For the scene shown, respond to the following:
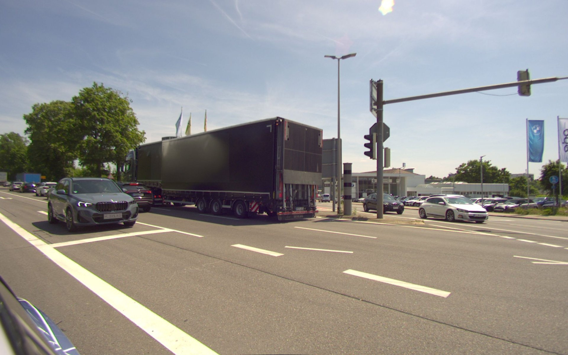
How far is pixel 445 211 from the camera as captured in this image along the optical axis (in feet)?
52.3

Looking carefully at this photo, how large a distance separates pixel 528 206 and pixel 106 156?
51962 millimetres

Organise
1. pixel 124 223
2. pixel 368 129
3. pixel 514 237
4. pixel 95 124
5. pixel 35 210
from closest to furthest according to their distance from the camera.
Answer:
1. pixel 514 237
2. pixel 124 223
3. pixel 368 129
4. pixel 35 210
5. pixel 95 124

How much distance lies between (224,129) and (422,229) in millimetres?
9179

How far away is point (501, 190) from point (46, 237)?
9758 cm

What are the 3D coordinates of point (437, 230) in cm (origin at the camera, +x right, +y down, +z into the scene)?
(544, 179, 1017)

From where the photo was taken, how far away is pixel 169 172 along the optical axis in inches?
679

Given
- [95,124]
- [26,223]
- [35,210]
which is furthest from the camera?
[95,124]

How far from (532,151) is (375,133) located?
2110 cm

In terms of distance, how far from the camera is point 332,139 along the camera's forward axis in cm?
1227

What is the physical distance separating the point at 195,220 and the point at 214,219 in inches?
37.5

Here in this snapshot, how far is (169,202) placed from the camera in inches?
671

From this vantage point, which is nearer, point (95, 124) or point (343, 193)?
point (343, 193)

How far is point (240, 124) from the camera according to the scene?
505 inches

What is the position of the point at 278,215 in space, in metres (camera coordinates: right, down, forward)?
(-0.04, 1.76, 13.65)

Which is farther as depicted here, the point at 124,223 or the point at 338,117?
the point at 338,117

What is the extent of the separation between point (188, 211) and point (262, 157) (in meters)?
6.64

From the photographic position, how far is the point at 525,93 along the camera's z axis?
12.0 m

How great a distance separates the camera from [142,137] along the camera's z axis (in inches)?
2162

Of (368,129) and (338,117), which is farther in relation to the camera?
(338,117)

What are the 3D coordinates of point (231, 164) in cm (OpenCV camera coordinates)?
(-214, -53, 1318)

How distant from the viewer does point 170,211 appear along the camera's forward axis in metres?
16.7

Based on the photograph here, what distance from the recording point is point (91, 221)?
8501 mm
